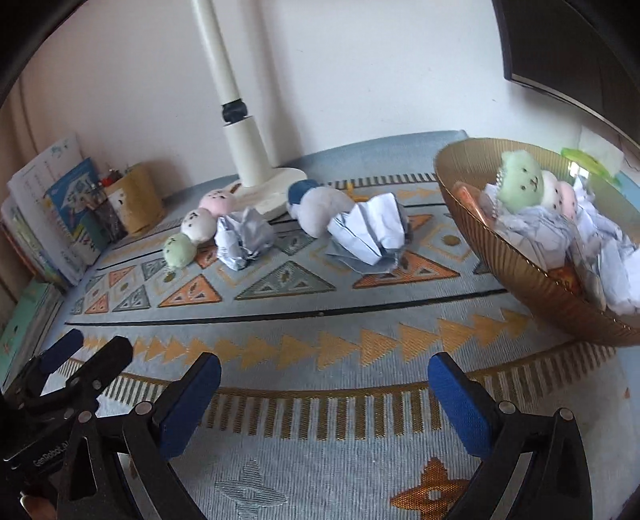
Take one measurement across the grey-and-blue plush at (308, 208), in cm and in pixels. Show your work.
Actual span ≈ 4.7 cm
Edges: (296, 220), (332, 187)
Span in pixels = sqrt((332 - 296)^2 + (220 - 187)^2) = 49 px
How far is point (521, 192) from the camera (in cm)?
12.2
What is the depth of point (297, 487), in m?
0.10
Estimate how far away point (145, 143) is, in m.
0.33
